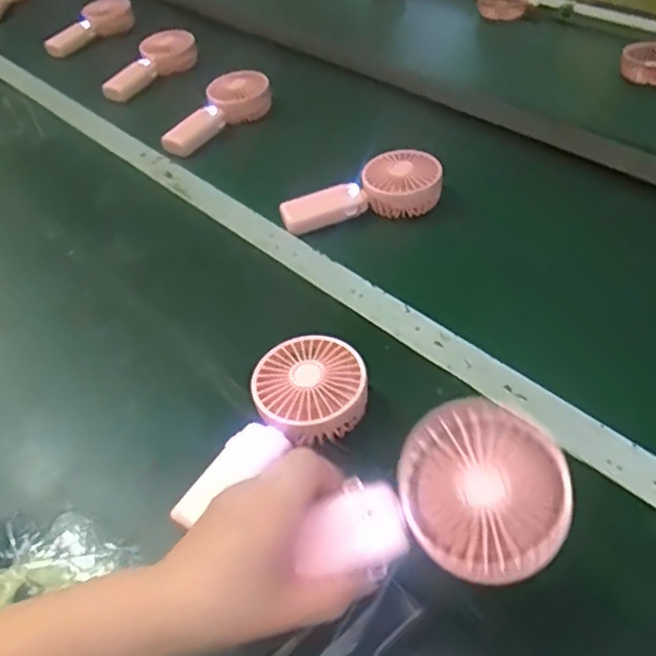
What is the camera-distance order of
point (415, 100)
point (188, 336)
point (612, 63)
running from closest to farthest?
point (188, 336)
point (415, 100)
point (612, 63)

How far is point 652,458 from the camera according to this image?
0.49 meters

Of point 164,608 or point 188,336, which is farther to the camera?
point 188,336

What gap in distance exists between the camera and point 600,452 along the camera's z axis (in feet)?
1.63

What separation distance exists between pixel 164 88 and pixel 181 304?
0.66 meters

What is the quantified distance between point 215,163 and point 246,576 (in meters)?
0.69

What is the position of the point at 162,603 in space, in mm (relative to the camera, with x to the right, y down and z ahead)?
(-84, 139, 335)

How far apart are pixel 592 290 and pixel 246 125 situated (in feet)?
1.65

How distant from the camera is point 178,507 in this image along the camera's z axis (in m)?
0.46

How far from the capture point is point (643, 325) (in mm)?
740

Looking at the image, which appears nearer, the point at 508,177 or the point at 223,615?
the point at 223,615

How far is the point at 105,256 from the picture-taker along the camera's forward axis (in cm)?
69.7

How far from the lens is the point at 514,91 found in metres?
1.05

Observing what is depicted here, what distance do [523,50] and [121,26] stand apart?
0.71 m

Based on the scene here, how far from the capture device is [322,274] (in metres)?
0.66

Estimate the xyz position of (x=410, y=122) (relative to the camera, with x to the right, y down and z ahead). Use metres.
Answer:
(0.105, -0.261, 0.846)

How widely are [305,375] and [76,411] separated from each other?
207mm

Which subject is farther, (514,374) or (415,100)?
(415,100)

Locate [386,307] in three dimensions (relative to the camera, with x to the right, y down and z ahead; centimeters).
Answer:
(5.5, -1.9, 62.3)

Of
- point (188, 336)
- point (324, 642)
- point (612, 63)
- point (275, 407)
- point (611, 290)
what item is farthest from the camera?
point (612, 63)

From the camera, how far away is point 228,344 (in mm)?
582

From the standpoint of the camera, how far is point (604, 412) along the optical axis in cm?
75.1

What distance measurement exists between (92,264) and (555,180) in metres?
0.53
